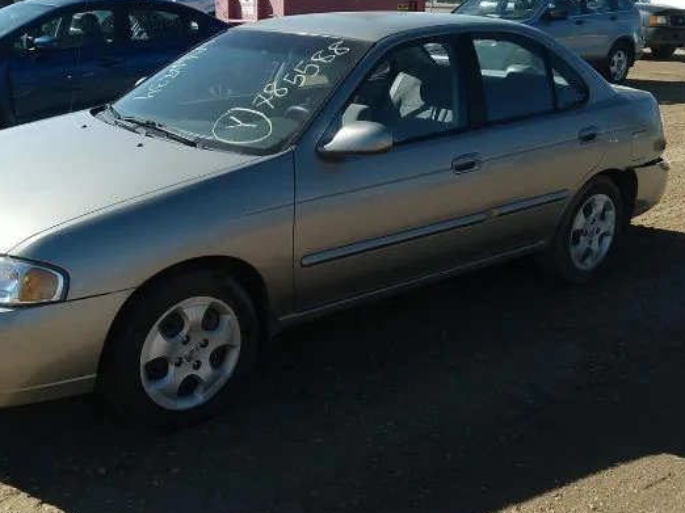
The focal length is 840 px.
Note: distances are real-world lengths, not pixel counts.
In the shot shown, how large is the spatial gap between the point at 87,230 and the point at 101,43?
559 cm

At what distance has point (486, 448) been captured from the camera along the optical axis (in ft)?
11.6

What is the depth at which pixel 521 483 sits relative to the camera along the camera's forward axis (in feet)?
10.9

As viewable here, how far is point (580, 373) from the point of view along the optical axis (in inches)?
166

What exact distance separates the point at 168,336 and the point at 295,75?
1493mm

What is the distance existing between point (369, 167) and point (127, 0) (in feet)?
17.6

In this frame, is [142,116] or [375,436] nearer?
[375,436]

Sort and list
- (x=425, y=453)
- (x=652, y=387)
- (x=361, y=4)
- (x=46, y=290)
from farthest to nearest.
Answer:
(x=361, y=4) → (x=652, y=387) → (x=425, y=453) → (x=46, y=290)

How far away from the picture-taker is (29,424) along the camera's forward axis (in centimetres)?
346

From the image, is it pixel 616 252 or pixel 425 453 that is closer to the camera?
pixel 425 453

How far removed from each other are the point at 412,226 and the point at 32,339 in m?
1.94

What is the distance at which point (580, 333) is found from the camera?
4685mm

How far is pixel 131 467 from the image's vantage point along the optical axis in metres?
3.21

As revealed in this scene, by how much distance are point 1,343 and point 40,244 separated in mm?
372

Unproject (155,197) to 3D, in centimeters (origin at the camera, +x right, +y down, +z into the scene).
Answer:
(-73, -23, 324)

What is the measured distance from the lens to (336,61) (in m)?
4.06

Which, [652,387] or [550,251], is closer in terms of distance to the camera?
[652,387]

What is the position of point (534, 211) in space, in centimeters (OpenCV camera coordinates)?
(108, -25, 487)

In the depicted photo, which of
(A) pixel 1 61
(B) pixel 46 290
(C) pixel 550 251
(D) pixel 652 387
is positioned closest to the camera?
(B) pixel 46 290

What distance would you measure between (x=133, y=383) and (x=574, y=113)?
316cm

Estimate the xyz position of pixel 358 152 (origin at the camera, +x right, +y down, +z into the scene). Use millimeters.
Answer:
(69, -450, 3670)

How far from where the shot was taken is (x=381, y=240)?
4016mm

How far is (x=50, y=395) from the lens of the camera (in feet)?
10.1
